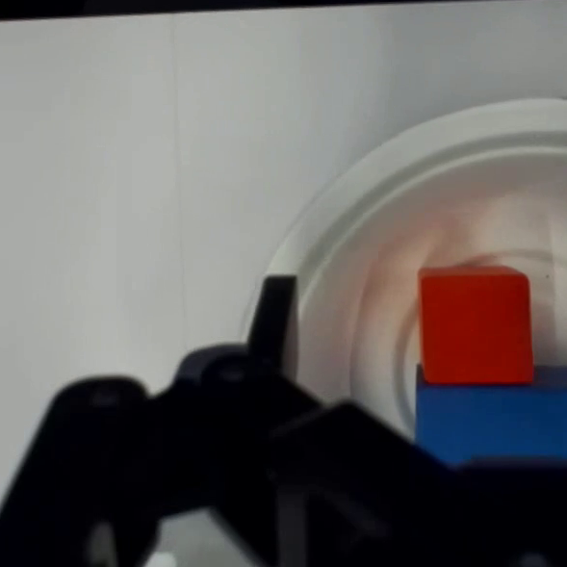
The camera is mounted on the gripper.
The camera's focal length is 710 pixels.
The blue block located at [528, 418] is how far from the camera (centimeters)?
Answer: 19.4
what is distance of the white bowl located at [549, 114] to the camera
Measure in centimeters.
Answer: 19.4
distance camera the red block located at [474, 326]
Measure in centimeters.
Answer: 19.7
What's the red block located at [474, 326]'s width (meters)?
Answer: 0.030
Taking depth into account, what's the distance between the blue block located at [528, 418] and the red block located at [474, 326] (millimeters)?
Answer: 29
